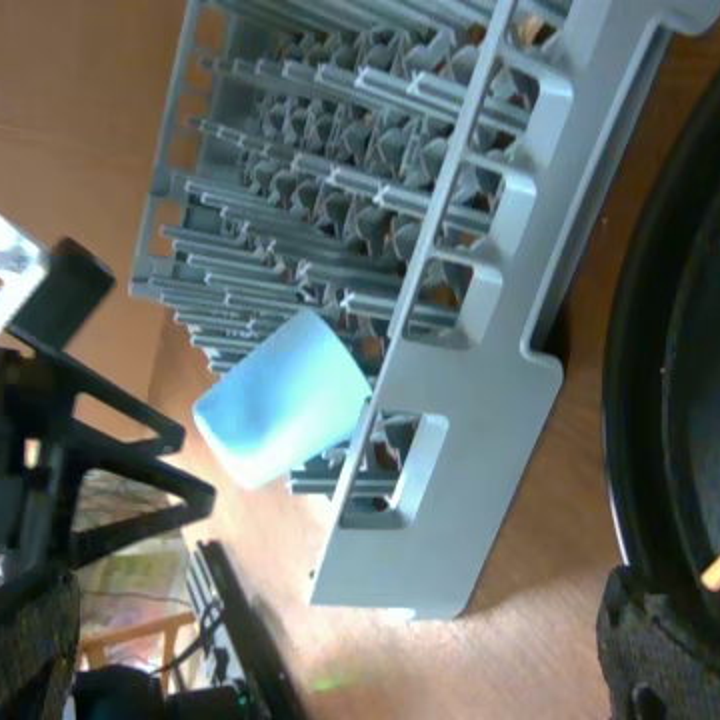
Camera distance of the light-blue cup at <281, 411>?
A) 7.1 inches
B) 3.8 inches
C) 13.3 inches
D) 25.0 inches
C) 13.3 inches
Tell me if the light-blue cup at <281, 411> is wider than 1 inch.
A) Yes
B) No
A) Yes
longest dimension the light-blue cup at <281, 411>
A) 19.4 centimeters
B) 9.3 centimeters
B) 9.3 centimeters
